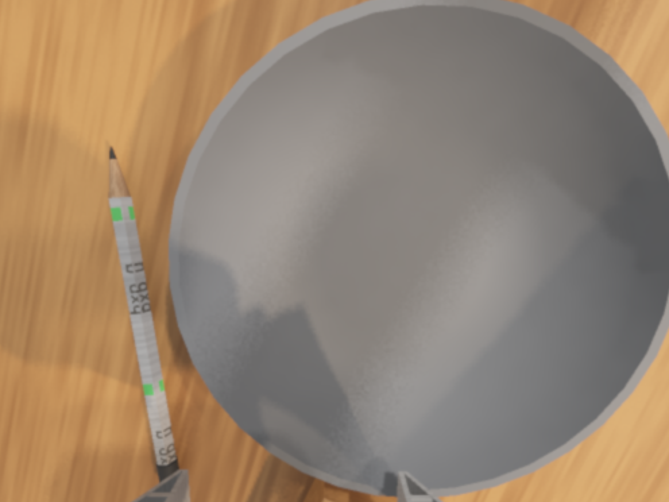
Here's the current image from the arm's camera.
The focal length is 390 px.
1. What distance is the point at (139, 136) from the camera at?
140 millimeters
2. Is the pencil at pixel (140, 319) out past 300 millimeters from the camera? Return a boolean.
false
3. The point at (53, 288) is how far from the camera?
149 millimeters
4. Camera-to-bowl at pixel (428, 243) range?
140 millimeters
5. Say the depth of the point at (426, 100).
126 millimeters
